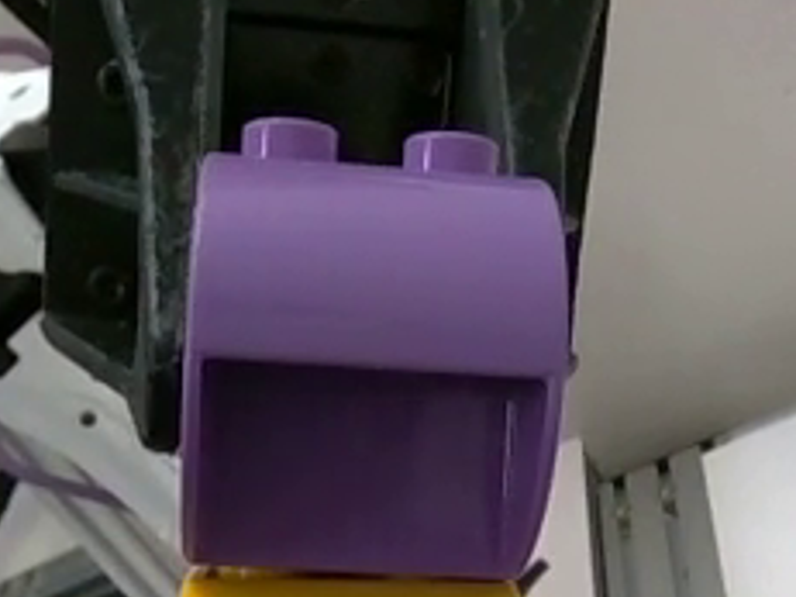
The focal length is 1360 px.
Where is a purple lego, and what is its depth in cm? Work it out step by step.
Position in the image: (380, 305)
Edges: (364, 574), (386, 171)
Apparent size = √((386 - 364)² + (574 - 171)²) = 404 px
Real size ≈ 3.6 cm
Depth = focal length × real size / apparent size = 1360 × 3.6 / 404 = 12.1 cm
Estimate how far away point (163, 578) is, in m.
0.888
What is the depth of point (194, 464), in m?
0.118
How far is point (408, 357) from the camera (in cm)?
11.4
